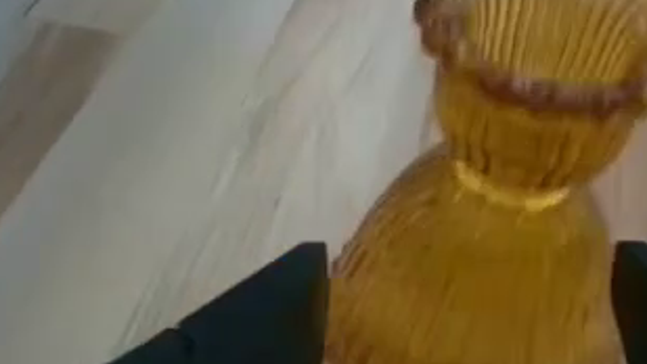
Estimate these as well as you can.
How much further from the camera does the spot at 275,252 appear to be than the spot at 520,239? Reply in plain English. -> The spot at 275,252 sits deeper in the scene than the spot at 520,239, by 66 millimetres.
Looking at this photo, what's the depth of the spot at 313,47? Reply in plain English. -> The distance between the lens and the spot at 313,47 is 230 millimetres.
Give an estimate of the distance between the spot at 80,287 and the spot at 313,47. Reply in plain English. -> The spot at 80,287 and the spot at 313,47 sit about 106 millimetres from each other.
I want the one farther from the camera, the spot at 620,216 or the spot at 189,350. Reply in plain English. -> Between the spot at 620,216 and the spot at 189,350, the one lying at greater depth is the spot at 620,216.
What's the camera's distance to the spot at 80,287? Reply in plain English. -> The spot at 80,287 appears at a camera distance of 174 millimetres.
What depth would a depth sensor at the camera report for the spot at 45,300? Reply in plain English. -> The spot at 45,300 appears at a camera distance of 173 millimetres.
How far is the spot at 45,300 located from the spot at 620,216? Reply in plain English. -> Going straight from the spot at 45,300 to the spot at 620,216 covers 151 millimetres.
